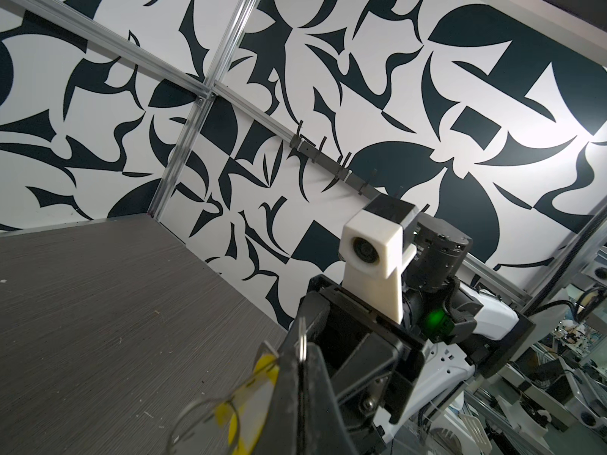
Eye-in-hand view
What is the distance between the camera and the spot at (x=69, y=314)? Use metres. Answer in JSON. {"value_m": 0.450}
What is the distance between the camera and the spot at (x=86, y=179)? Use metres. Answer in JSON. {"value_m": 0.615}
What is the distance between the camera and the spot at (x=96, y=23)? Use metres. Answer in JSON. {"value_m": 0.435}
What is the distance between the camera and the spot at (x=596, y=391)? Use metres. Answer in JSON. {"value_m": 0.551}
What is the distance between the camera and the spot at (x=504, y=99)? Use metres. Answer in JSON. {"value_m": 0.600}
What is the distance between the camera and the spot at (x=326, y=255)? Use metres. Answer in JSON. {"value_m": 0.762}
